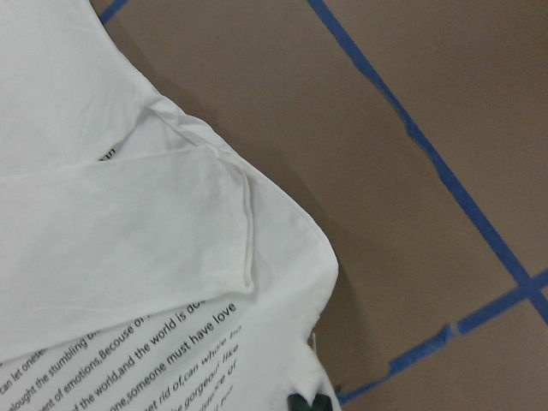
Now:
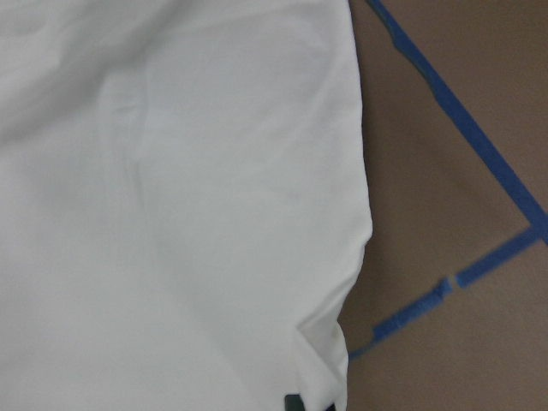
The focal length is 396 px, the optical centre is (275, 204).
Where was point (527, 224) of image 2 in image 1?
[516, 285]
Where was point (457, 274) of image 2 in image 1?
[459, 322]
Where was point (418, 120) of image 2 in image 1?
[426, 198]
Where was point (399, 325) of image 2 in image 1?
[410, 362]
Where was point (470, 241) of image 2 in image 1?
[469, 296]
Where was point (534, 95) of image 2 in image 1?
[520, 183]
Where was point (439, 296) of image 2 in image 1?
[443, 340]
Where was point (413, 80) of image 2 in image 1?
[422, 168]
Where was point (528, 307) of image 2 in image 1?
[518, 354]
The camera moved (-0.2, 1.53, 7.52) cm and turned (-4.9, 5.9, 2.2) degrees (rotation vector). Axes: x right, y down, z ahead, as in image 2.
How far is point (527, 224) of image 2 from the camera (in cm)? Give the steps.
In image 1: (516, 285)
Lens distortion: small
Without the rotation = (516, 285) rotated by (4.9, -5.9, -2.2) degrees = (463, 239)
Shift in x = 463 - 527 = -64 px
Pixels from centre = 463 - 275 = 188 px
Depth = (focal length * move right - pixels from centre * move ahead) / shift = (396 * (-0.2) - 188 * 7.52) / (-64) = (-79.2 - 1413.76) / (-64) = -1492.96 / (-64) = 23.3 cm
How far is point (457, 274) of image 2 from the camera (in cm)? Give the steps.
In image 1: (459, 322)
Lens distortion: small
Without the rotation = (459, 322) rotated by (4.9, -5.9, -2.2) degrees = (412, 276)
Shift in x = 412 - 457 = -45 px
Pixels from centre = 412 - 275 = 137 px
Depth = (focal length * move right - pixels from centre * move ahead) / shift = (396 * (-0.2) - 137 * 7.52) / (-45) = (-79.2 - 1030.24) / (-45) = -1109.44 / (-45) = 24.7 cm
